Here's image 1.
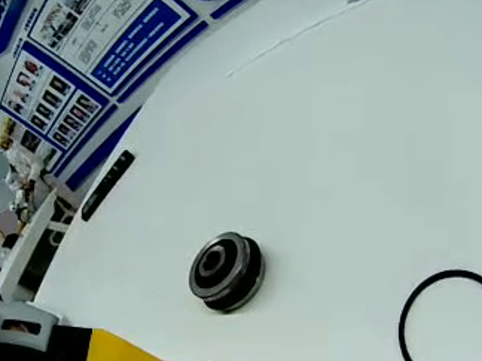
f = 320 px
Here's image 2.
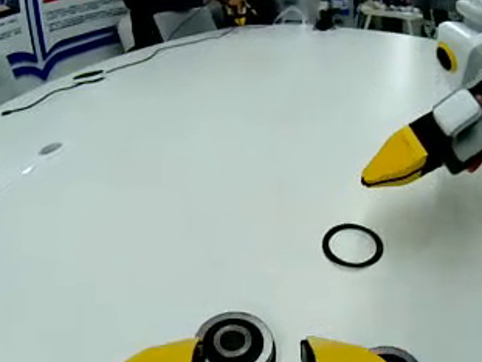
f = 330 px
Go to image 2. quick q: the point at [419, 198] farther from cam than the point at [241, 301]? yes
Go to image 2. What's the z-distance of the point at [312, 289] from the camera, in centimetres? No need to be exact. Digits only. 20
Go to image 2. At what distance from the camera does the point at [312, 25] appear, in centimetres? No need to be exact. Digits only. 151
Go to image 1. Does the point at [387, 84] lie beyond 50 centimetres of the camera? no
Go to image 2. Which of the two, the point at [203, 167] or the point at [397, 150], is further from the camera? point at [203, 167]
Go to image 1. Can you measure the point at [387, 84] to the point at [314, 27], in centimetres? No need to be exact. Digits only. 23
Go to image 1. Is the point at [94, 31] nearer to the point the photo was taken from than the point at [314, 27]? no
